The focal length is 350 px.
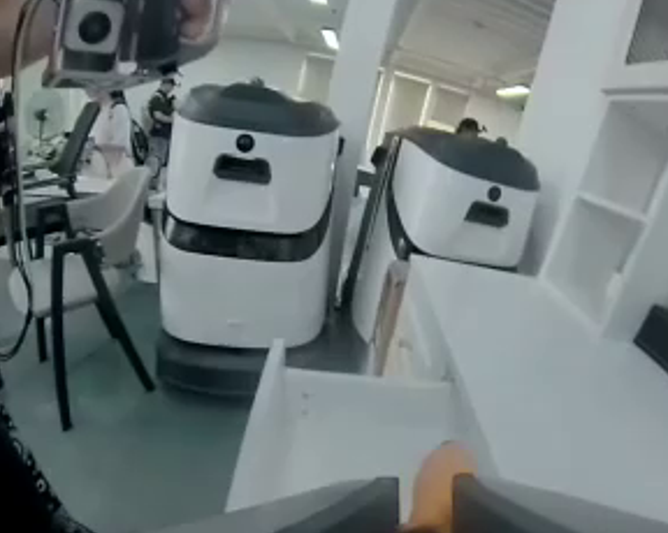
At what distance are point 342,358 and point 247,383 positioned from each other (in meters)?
0.371

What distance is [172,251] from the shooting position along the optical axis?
1.183 metres

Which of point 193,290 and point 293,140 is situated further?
point 193,290

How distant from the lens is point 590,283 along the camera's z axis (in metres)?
0.811

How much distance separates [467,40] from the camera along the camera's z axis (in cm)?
381.2

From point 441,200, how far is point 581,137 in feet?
2.059

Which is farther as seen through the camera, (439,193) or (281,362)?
(439,193)

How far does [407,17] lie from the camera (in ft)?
11.477

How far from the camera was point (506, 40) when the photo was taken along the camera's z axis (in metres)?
3.369

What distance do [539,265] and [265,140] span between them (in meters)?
1.075

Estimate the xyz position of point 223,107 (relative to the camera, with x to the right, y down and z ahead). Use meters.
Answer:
(-0.332, -0.457, 1.016)

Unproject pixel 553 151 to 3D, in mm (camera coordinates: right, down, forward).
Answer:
(886, -512, 1252)

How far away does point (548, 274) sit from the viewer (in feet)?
2.667

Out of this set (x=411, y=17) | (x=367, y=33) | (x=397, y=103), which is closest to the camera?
(x=367, y=33)

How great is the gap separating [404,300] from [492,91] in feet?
15.269

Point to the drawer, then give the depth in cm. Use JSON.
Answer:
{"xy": [307, 415], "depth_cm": 49.1}

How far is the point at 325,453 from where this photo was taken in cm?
44.4

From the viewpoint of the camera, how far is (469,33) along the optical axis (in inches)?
141.23

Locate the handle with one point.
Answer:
(437, 494)
